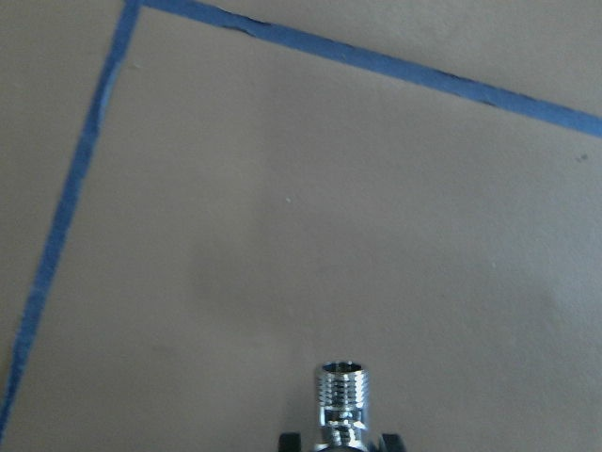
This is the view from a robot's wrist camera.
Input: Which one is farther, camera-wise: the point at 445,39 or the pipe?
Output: The point at 445,39.
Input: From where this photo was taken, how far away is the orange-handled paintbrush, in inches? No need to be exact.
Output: I don't see the orange-handled paintbrush anywhere in the frame.
